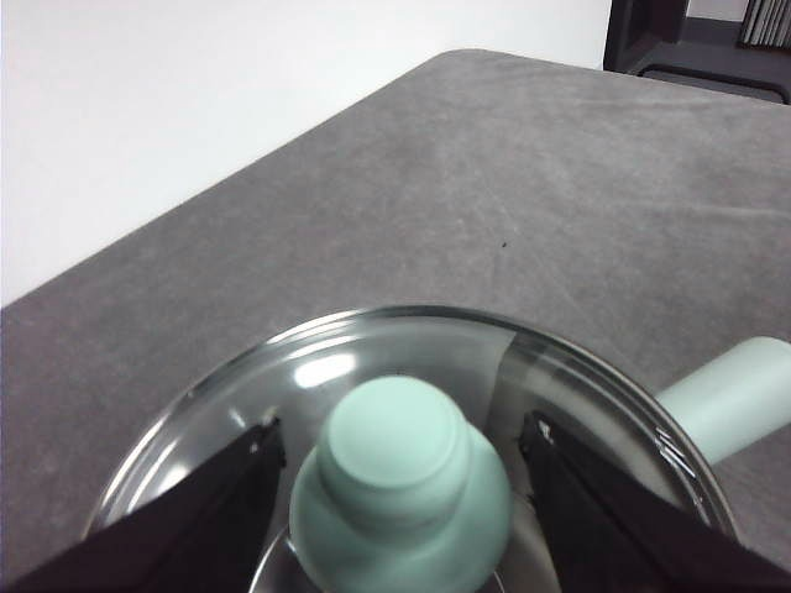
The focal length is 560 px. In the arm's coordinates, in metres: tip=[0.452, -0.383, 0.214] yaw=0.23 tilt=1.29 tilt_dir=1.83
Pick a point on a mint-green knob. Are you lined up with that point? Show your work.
Mint-green knob: pixel (401, 488)
Going straight down, the gripper lands at: (409, 432)
Error right in the image ≈ -0.001 m
Error up in the image ≈ -0.020 m
Image right, in the arm's axes = (cos(yaw), sin(yaw)) = (cos(0.23), sin(0.23)) = (0.974, 0.228)
Image up, in the arm's axes = (-sin(yaw), cos(yaw)) = (-0.228, 0.974)
Move = error right × image right + error up × image up = -0.001 × (0.974, 0.228) + (-0.020) × (-0.228, 0.974) = (0.004, -0.020) m
Target = tip + move = (0.452, -0.383) + (0.004, -0.020) = (0.456, -0.403) m
Distance to move = √(0.004² + (-0.020)²) = 0.02040 m
Lined up (within 0.02 m)? 0.02040 ≥ 0.02, so no
